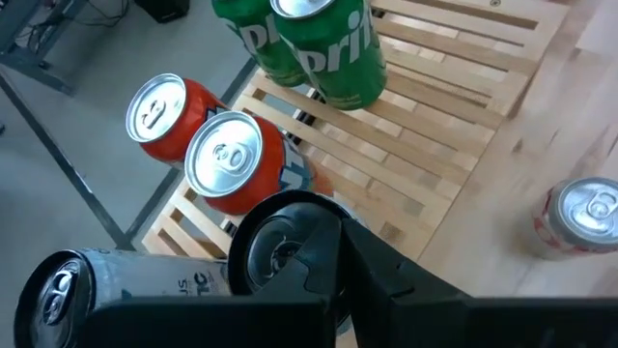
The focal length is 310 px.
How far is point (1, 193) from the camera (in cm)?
229.5
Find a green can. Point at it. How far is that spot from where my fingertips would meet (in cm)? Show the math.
Where the fingertips would meet: at (340, 231), depth ≈ 11.0 cm
Green can: at (324, 27), depth ≈ 19.8 cm
Forward = object depth - fingertip depth = 19.8 - 11.0 = 8.8 cm
Right of the fingertips ≈ -0.2 cm
Down from the fingertips ≈ -11.4 cm
Distance = sqrt(forward^2 + right^2 + down^2) = sqrt(8.8^2 + (-0.2)^2 + (-11.4)^2) = 14.4 cm
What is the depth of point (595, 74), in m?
0.383
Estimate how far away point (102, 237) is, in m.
1.782
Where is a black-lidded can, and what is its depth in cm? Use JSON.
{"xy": [84, 278], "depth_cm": 14.8}
